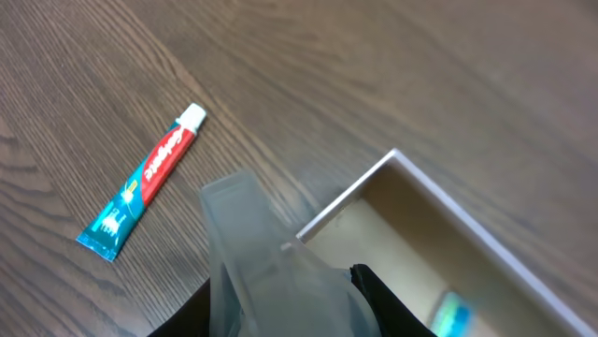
Compute the norm of the vector from the toothpaste tube at [145, 183] to the spot at [380, 245]. Roughly is fine. Use a full sentence.

Between the toothpaste tube at [145, 183] and the spot at [380, 245], the distance is 20 cm.

How far is the toothpaste tube at [145, 183] from where the picture was taken? Roughly is fine. Use a full sentence.

The toothpaste tube at [145, 183] sits 25 cm from the camera.

How far from the camera would you say the spot at [567, 243] is? Roughly is fine. Use a full sentence.

The z-distance from the camera to the spot at [567, 243] is 25 cm.

